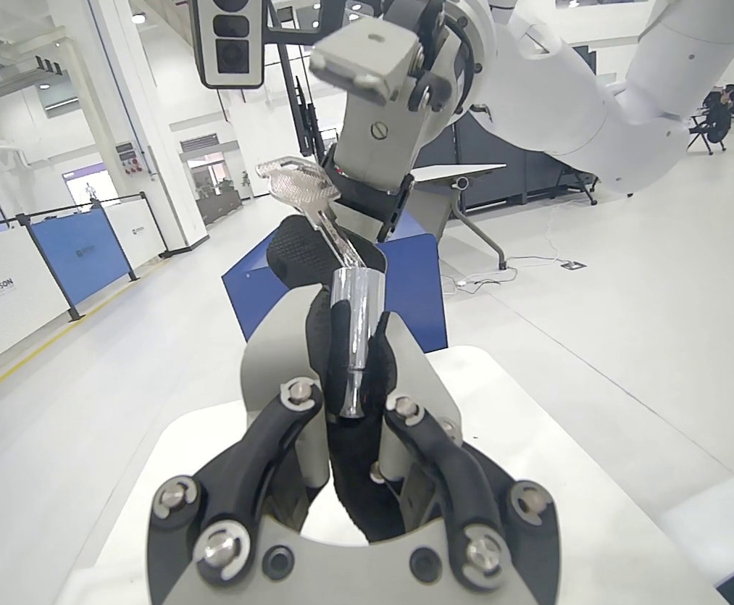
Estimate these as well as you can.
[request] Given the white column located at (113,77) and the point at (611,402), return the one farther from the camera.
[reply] The white column located at (113,77)
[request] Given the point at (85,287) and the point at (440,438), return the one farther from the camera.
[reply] The point at (85,287)
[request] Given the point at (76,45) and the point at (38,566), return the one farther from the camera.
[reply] The point at (76,45)
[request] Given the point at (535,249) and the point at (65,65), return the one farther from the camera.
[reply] The point at (65,65)
